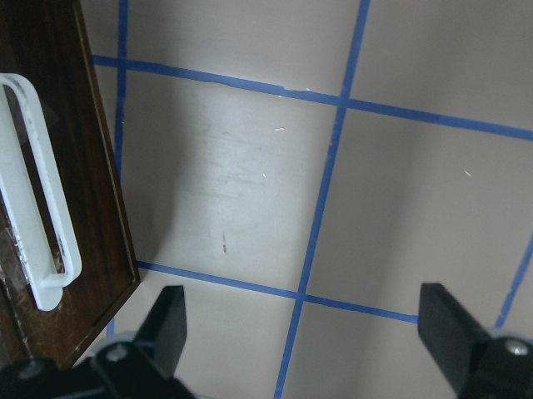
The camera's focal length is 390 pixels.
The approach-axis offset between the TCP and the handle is 13.7 cm.
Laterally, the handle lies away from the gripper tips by 19.5 cm to the left.
